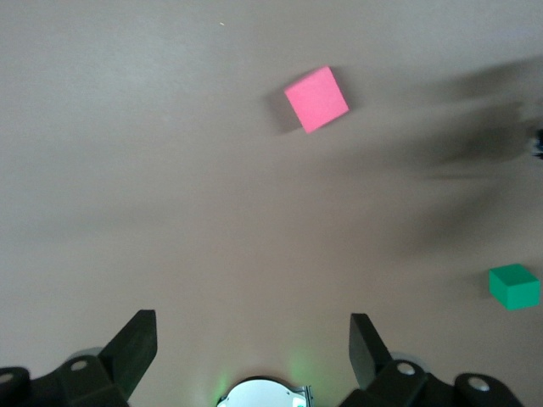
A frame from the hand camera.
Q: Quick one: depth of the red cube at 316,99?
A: From the viewpoint of this photo, the red cube at 316,99 is 0.405 m away.
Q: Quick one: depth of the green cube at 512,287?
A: From the viewpoint of this photo, the green cube at 512,287 is 0.515 m away.
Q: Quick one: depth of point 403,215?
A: From the viewpoint of this photo, point 403,215 is 0.524 m away.
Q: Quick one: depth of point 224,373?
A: From the viewpoint of this photo, point 224,373 is 0.661 m away.
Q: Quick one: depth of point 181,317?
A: From the viewpoint of this photo, point 181,317 is 0.608 m away.
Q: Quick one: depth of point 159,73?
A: From the viewpoint of this photo, point 159,73 is 0.447 m away.
